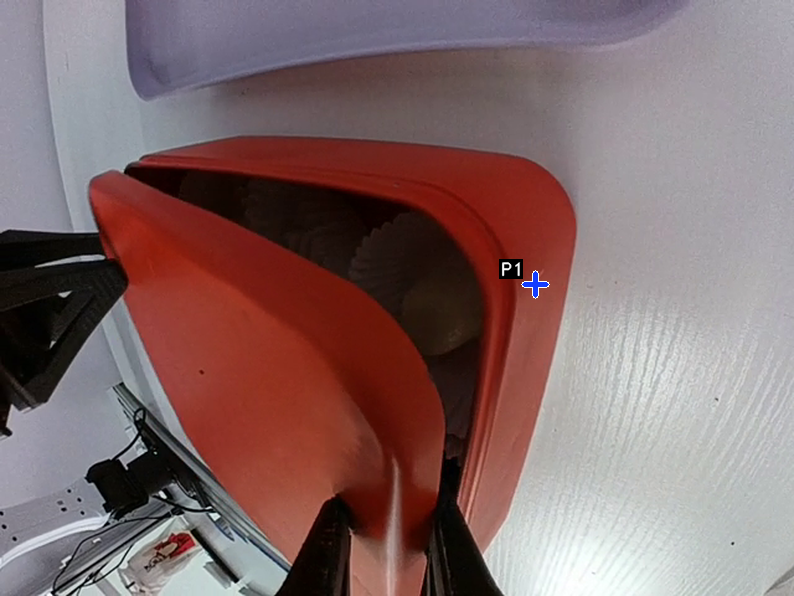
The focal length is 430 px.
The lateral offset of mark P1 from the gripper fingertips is 3.4 cm right.
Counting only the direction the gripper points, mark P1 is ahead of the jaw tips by 2.2 cm.
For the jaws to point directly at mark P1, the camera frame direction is up.
